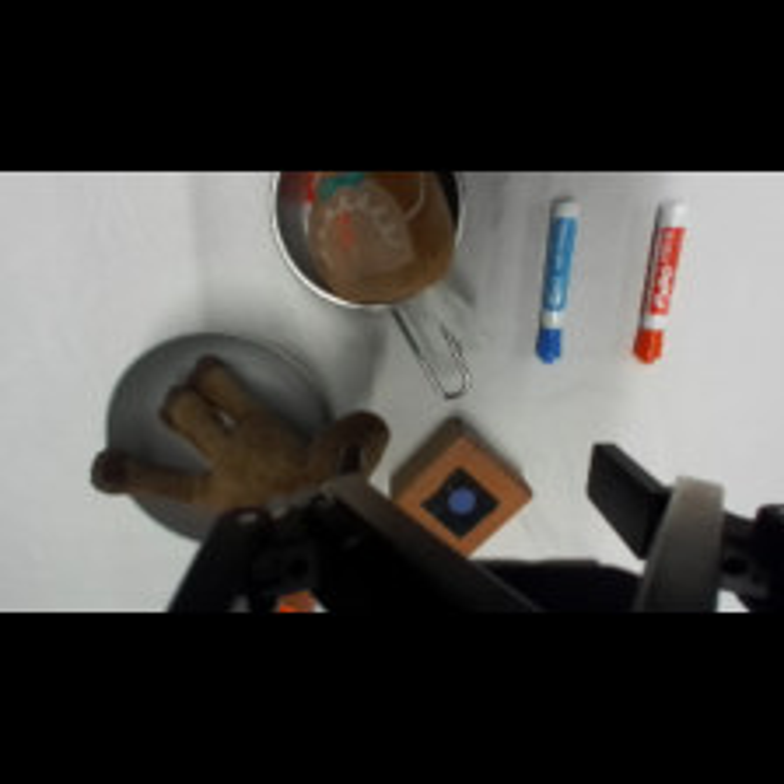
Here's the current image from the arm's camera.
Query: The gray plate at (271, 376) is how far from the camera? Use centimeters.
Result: 36.6cm
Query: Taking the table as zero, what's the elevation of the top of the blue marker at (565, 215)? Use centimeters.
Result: 1.5cm
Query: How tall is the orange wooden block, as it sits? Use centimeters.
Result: 3.8cm
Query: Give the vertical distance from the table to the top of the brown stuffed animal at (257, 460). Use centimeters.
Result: 13.0cm
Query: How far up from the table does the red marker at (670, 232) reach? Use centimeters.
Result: 1.5cm
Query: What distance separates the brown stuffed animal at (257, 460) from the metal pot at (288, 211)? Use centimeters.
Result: 19.1cm
